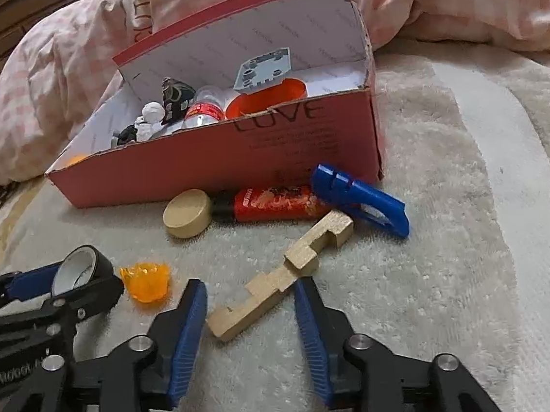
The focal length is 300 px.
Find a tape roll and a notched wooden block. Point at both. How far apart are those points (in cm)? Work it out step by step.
Tape roll: at (79, 270), depth ≈ 17.5 cm
Notched wooden block: at (281, 277), depth ≈ 12.2 cm
Difference across the image ≈ 13.0 cm
Depth difference = 17.5 - 12.2 = 5.3 cm
Straight-line distance = sqrt(difference across the image^2 + depth difference^2) = sqrt(13.0^2 + 5.3^2) = 14.0 cm
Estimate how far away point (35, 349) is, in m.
0.084
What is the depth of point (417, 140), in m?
0.150
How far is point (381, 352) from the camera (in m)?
0.069
